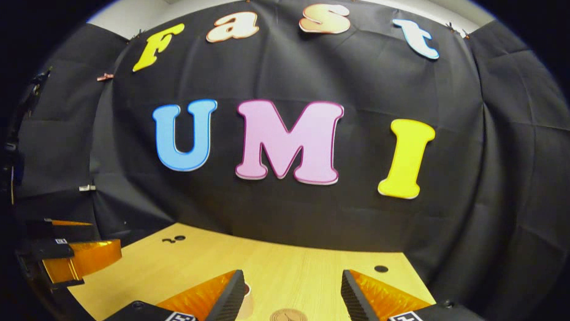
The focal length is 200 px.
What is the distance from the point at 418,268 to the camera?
1.951 feet

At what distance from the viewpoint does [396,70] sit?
56.5 cm

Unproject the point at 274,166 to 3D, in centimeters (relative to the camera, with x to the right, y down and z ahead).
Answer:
(-3.5, 2.1, 68.2)

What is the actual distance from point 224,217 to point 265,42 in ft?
2.72

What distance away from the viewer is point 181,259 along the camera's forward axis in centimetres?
57.4

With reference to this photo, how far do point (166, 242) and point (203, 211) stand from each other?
9.79 inches

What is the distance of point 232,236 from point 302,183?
1.493ft

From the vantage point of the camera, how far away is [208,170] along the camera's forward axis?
0.73 meters

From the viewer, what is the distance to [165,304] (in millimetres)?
69

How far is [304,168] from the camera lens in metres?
0.67

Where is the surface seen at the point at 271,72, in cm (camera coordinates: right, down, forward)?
(-4.9, -36.4, 64.8)

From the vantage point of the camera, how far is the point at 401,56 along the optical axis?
1.812 feet

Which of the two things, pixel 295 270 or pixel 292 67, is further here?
pixel 292 67

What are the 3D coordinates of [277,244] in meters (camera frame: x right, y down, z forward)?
(-0.035, 0.400, 0.764)

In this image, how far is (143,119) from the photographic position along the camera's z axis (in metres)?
0.74

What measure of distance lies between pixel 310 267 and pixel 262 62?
85.2cm

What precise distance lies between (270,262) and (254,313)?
0.890 feet

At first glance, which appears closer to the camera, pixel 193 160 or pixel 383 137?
pixel 383 137

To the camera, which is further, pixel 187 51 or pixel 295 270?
pixel 187 51

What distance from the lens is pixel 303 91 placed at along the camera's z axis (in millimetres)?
638

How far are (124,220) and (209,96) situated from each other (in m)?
0.87
